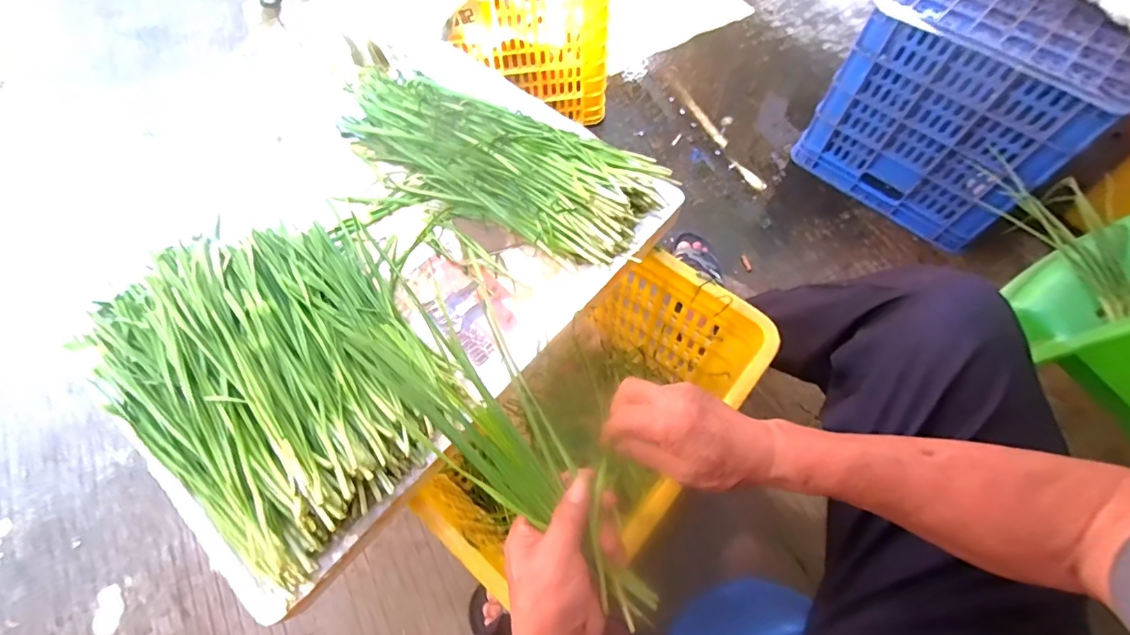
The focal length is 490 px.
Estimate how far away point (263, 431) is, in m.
0.423
